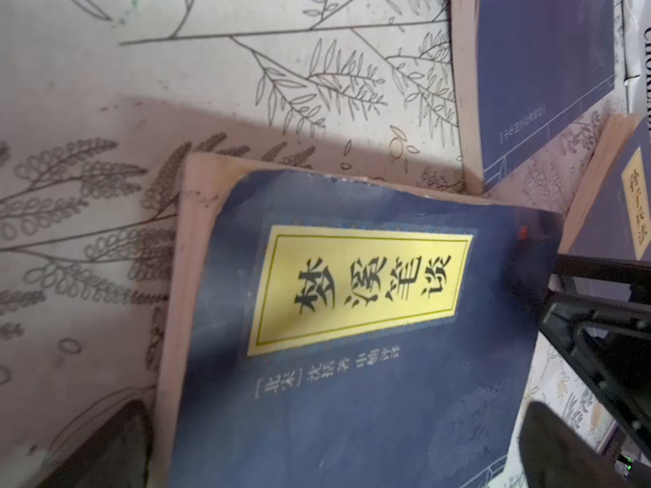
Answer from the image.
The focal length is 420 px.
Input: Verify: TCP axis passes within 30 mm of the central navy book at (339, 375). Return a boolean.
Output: true
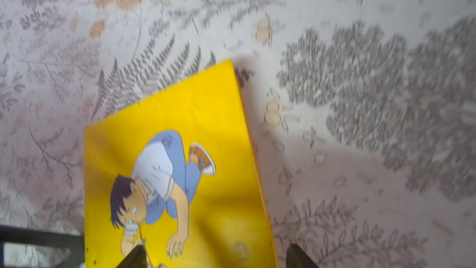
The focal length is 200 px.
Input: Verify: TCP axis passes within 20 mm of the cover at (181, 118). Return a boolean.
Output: false
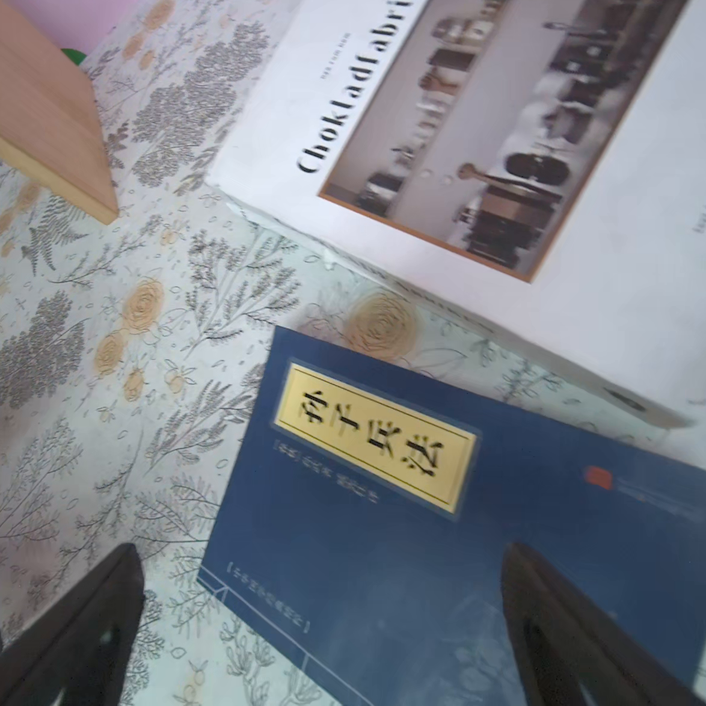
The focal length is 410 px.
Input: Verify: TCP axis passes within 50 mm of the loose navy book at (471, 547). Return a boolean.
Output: false
